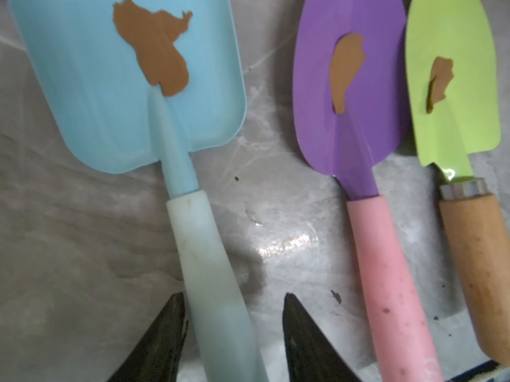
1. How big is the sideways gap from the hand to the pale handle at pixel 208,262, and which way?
0.9 centimeters to the left
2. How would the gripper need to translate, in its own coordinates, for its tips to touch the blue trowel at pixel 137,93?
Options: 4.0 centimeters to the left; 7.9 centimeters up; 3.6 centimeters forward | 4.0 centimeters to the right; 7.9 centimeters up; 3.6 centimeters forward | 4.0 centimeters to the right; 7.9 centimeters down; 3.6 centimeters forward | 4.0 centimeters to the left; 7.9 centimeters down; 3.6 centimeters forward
4.0 centimeters to the left; 7.9 centimeters up; 3.6 centimeters forward
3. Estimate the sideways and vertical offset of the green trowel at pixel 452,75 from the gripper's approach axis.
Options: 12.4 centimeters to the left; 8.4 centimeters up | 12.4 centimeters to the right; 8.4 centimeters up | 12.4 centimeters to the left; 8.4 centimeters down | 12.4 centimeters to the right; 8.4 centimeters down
12.4 centimeters to the right; 8.4 centimeters up
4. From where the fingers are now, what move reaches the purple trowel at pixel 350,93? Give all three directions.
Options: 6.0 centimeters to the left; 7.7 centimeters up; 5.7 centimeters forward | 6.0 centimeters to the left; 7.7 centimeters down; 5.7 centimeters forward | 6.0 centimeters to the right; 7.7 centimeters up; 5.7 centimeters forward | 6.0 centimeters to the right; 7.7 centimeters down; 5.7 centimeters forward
6.0 centimeters to the right; 7.7 centimeters up; 5.7 centimeters forward
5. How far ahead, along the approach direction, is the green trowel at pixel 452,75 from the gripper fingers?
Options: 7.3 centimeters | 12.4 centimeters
7.3 centimeters
